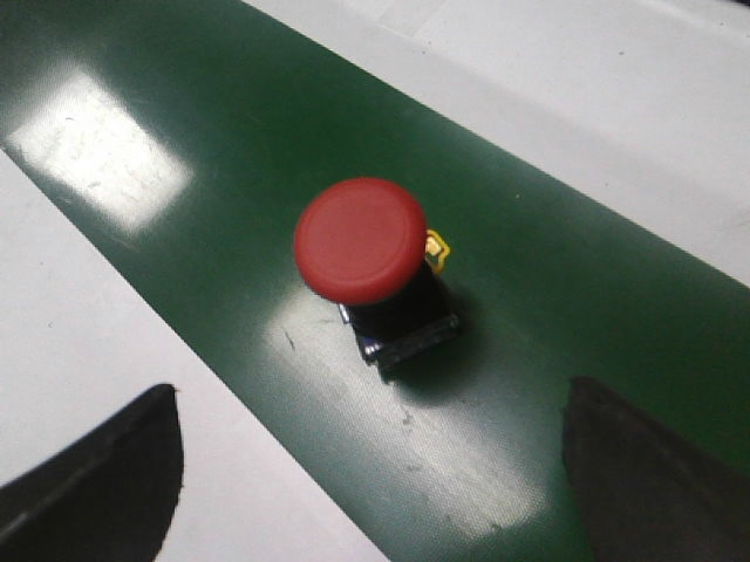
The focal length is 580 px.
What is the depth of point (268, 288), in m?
0.24
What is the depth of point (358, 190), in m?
0.16
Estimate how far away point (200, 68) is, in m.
0.30
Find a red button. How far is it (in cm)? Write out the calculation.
Pixel: (360, 234)
Edge pixels: (294, 241), (424, 241)
Apparent size = 424 - 294 = 130 px
Physical size ≈ 3.6 cm
Distance from the camera = focal length * physical size / apparent size = 580 * 3.6 / 130 = 16.1 cm
